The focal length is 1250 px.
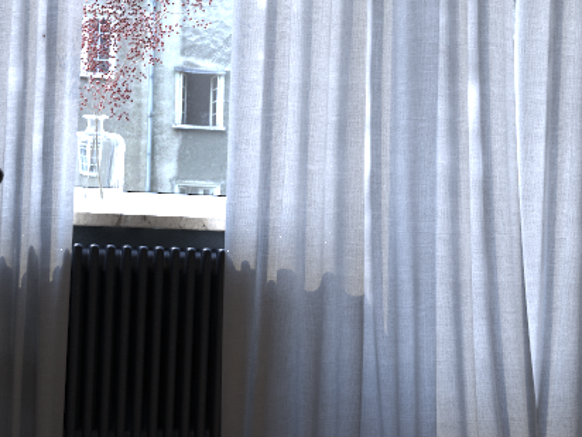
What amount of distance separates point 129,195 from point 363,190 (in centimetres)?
75

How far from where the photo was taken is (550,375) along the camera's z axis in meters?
3.81

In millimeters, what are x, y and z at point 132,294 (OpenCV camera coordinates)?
(-466, 224, 3679)

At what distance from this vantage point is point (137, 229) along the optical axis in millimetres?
3714

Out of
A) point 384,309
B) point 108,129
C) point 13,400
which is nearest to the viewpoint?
point 13,400

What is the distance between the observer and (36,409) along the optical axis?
3426 millimetres

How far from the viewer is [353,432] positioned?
11.9 ft

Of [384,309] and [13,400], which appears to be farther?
[384,309]

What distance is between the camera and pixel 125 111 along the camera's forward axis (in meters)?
3.92

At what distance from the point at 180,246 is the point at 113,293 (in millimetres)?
293

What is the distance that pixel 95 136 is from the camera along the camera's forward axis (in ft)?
12.0

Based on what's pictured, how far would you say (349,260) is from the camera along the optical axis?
12.0 feet

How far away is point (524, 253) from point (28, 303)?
149 centimetres

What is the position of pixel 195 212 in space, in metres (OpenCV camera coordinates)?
(-0.30, -0.02, 3.96)

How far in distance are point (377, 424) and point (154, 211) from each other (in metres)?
0.96

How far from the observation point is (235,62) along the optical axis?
143 inches

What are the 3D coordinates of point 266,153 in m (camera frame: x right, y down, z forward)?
(-0.07, -0.19, 3.59)

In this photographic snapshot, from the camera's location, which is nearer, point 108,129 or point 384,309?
point 384,309

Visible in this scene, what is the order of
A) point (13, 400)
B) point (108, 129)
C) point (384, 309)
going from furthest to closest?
1. point (108, 129)
2. point (384, 309)
3. point (13, 400)

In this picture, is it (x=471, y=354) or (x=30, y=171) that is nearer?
(x=30, y=171)

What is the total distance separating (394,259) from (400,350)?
0.27 m

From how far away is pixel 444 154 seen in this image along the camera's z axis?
3.75 m

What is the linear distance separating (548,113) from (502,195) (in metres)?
0.31
